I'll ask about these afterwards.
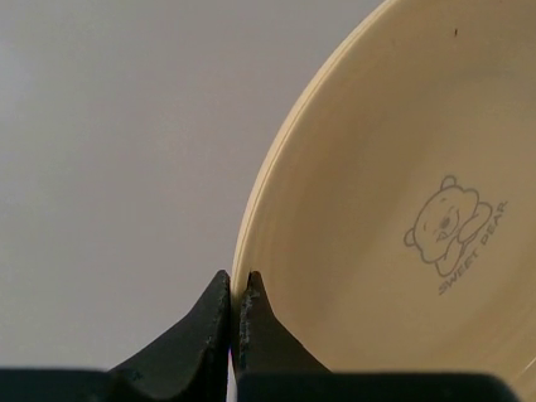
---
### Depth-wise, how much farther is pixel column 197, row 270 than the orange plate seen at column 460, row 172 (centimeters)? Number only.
14

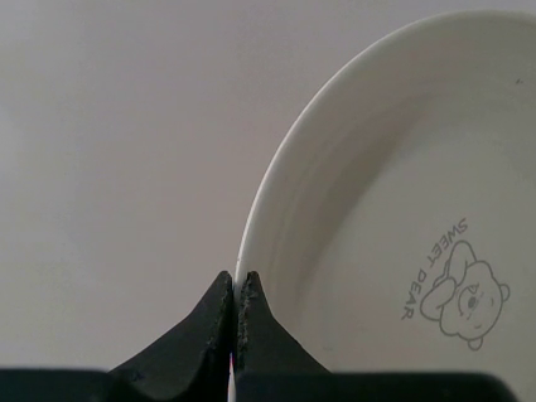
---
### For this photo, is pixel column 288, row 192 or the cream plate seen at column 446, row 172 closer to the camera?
pixel column 288, row 192

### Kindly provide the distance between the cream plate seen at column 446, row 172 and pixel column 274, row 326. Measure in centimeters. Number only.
11

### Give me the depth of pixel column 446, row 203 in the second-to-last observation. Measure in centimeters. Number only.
18

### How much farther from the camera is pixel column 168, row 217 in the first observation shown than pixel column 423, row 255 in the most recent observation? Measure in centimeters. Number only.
12

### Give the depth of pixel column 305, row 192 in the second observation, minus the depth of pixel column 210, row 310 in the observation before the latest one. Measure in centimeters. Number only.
5

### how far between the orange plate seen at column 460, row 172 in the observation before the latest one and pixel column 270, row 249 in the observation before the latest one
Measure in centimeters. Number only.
8

